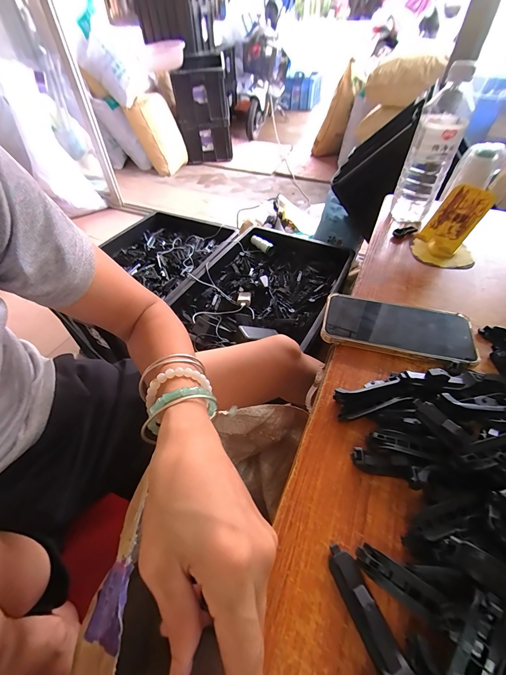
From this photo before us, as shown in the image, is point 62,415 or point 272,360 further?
point 272,360

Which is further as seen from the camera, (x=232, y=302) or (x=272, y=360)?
(x=232, y=302)

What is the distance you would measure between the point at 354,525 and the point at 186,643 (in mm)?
141

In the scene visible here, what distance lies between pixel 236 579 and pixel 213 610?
0.060 ft

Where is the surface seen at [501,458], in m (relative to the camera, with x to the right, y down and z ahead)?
(0.179, 0.087, 0.206)

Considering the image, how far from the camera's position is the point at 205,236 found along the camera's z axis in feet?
3.697

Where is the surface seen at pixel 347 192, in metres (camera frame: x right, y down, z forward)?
(0.297, -0.455, 0.901)

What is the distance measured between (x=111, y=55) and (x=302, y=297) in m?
2.422

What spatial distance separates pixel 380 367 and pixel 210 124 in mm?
2683

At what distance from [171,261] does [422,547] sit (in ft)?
3.320

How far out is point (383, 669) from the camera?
0.170 m

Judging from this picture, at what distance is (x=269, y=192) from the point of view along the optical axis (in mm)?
2092

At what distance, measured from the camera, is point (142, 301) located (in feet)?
0.996

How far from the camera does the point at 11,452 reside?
0.842 feet

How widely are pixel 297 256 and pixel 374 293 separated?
70.4 cm

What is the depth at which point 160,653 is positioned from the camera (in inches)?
8.21

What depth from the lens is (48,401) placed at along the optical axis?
0.992 feet

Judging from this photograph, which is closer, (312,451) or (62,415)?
(312,451)

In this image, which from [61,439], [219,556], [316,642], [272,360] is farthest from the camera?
[272,360]

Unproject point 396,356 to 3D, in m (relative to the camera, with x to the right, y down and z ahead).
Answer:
(0.163, 0.021, 0.325)

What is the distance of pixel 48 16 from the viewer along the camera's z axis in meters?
1.303

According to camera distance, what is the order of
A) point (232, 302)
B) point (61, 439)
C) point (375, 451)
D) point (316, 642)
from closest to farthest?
point (316, 642) → point (375, 451) → point (61, 439) → point (232, 302)

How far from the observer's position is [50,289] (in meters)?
0.222
